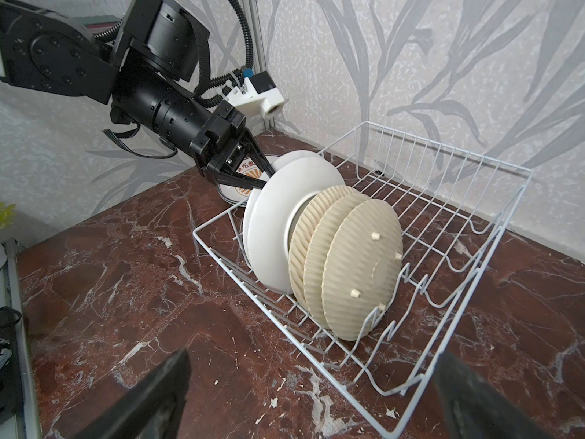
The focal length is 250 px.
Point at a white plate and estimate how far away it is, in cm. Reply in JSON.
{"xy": [306, 175], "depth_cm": 33.5}
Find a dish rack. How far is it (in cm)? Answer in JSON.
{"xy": [453, 192], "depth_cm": 56.3}
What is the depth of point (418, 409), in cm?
29.8
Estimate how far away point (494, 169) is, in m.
0.49
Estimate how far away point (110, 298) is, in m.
0.43
